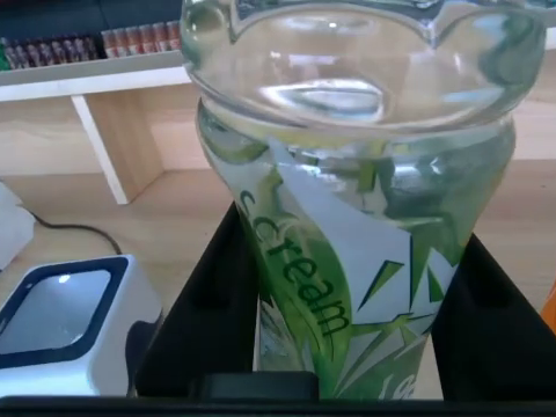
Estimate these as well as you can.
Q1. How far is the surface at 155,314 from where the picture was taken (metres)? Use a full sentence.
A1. The estimated depth of the surface at 155,314 from the camera is 0.331 m.

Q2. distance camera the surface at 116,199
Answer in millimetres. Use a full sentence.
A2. The surface at 116,199 lies at roughly 585 mm from the camera.

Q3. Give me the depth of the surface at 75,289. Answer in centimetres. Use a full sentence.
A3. The surface at 75,289 appears at a camera distance of 30.6 cm.

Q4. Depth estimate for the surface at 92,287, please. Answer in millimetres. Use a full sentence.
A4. The distance from the camera to the surface at 92,287 is 304 mm.

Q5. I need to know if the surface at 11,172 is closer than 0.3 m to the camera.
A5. No.

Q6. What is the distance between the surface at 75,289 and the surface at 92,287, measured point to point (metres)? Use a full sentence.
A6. The direct distance between the surface at 75,289 and the surface at 92,287 works out to 0.013 m.

